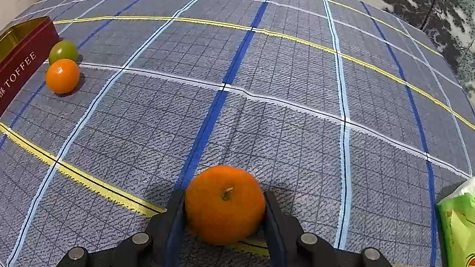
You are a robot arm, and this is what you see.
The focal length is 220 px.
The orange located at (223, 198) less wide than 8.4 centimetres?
Yes
